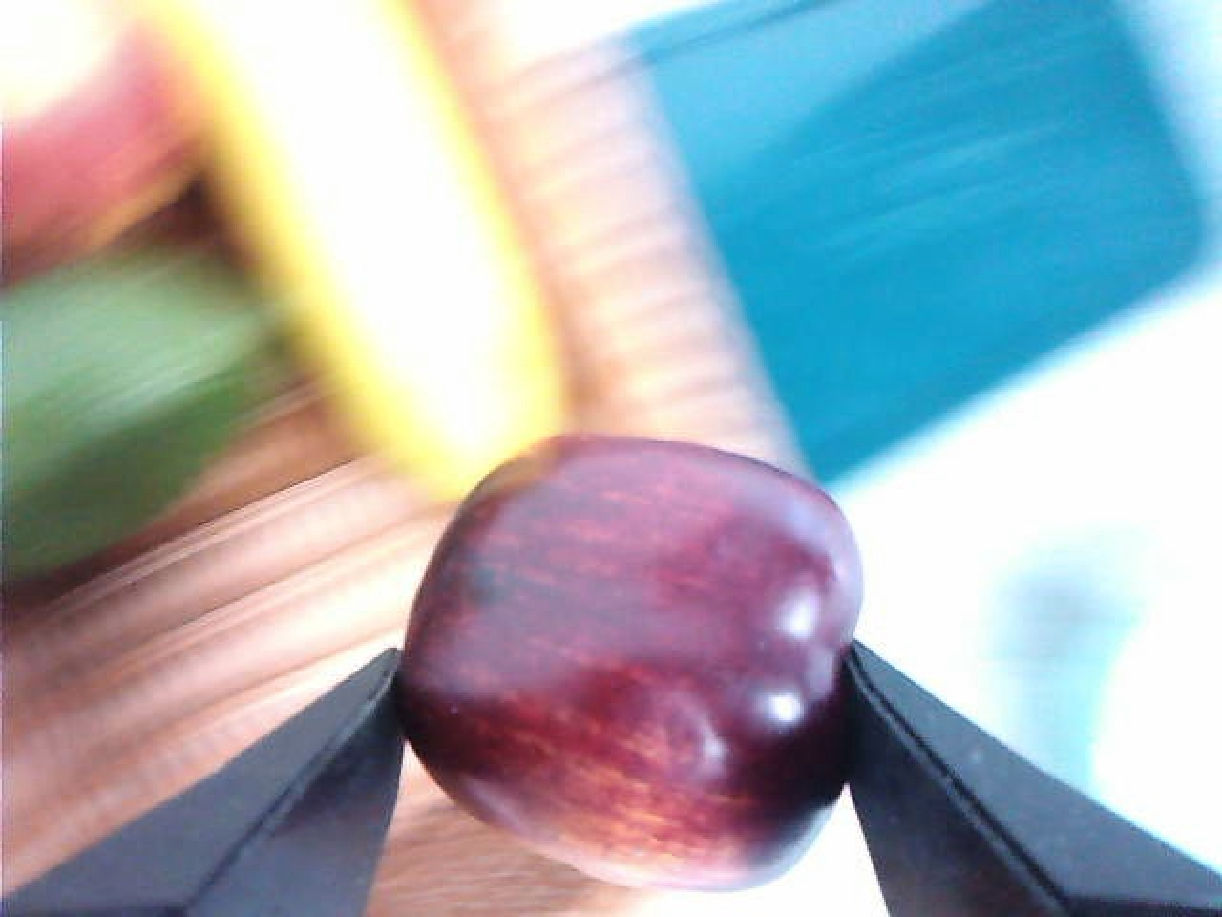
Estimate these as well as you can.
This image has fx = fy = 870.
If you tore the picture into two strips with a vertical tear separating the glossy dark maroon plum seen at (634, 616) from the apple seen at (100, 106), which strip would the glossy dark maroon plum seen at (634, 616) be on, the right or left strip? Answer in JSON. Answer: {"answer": "right"}
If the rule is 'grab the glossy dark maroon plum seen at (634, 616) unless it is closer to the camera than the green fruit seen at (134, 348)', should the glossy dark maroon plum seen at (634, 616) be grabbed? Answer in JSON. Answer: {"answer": "no"}
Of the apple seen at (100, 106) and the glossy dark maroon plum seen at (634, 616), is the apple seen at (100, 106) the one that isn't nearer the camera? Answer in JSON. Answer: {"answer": "yes"}
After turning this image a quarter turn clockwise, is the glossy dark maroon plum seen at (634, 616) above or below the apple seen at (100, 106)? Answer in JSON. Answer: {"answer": "below"}
